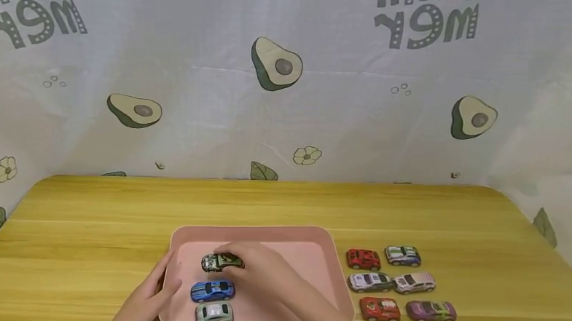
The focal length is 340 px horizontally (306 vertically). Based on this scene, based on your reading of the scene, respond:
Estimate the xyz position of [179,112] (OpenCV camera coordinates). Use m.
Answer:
(-0.200, -0.101, 0.618)

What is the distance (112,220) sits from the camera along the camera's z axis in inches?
23.08

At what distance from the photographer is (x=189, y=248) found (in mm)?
567

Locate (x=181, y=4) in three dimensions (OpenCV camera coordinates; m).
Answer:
(-0.154, -0.257, 0.481)

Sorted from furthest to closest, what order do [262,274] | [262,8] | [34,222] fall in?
1. [34,222]
2. [262,8]
3. [262,274]

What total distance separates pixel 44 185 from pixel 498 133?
0.886m

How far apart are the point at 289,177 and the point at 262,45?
0.322m

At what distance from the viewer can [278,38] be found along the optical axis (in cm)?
53.6

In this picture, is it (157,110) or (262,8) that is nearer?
(262,8)

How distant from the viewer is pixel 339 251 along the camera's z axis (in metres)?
0.594

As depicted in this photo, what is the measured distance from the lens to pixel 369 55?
22.67 inches

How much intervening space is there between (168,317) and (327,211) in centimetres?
34.1

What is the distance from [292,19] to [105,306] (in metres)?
0.552

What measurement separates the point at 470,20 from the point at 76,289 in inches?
29.36

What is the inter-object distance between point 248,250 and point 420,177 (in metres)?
0.457

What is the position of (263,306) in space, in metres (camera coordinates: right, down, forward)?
(-0.035, 0.242, 0.512)

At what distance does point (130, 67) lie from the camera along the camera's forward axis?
0.528 meters

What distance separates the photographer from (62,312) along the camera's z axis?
17.71 inches

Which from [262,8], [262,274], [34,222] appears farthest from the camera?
[34,222]

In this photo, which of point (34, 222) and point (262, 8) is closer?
point (262, 8)

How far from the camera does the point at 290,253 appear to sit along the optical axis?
572mm

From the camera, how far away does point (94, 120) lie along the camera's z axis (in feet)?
1.911
